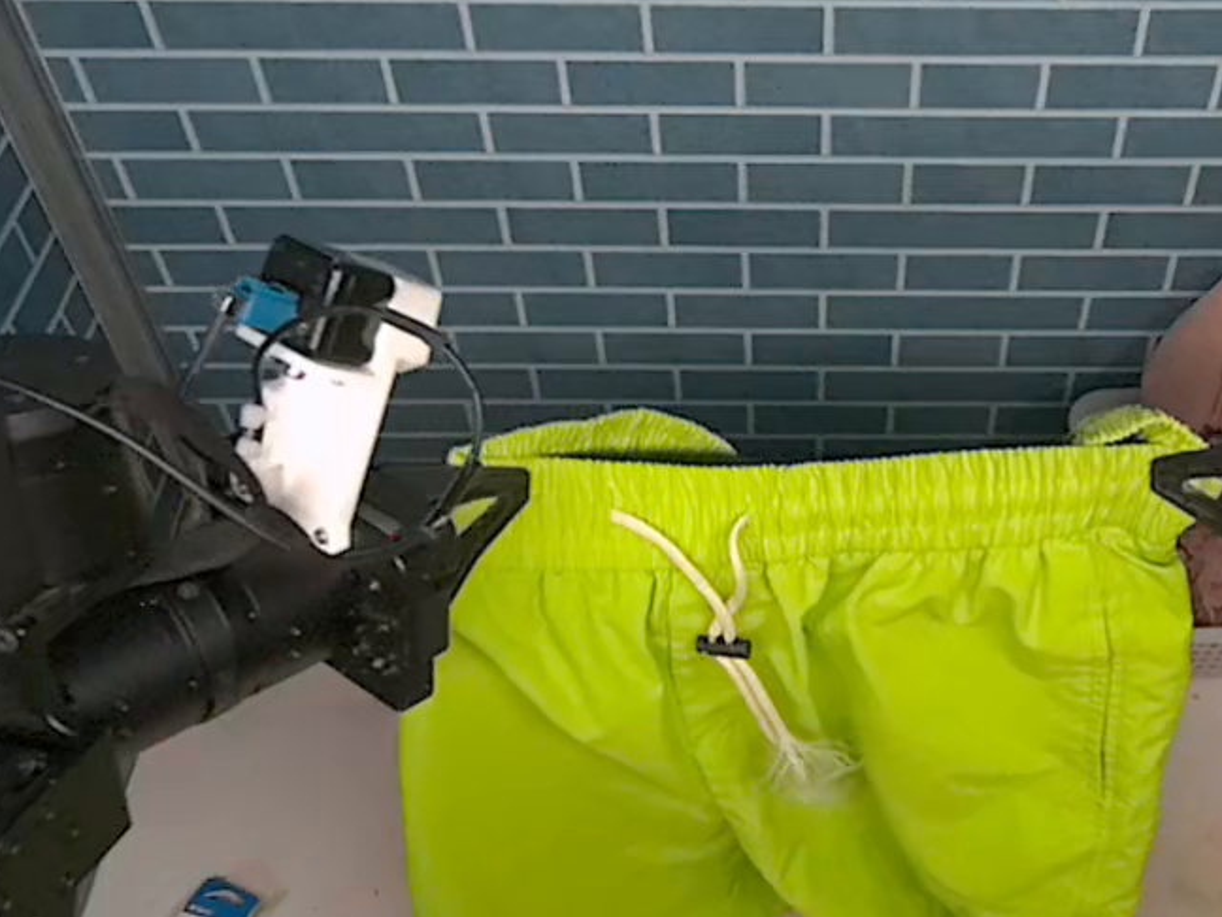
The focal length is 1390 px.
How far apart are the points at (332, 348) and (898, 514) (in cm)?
23.7
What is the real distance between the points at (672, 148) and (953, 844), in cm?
58.8
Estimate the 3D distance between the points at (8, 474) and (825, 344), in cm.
88.4
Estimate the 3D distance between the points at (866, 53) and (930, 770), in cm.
54.5
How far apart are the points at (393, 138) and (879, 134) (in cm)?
35.9
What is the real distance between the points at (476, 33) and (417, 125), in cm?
8.5
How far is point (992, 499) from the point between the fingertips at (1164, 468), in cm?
7.1
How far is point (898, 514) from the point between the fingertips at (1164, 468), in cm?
11.0
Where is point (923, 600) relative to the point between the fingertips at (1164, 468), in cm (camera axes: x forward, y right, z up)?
2.8, -9.6, -5.4
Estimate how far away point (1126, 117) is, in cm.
102.4
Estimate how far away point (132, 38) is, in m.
0.977
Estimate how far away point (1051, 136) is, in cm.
103.4
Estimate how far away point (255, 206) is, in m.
1.089
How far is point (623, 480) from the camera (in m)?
0.551
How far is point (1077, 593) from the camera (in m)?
0.603
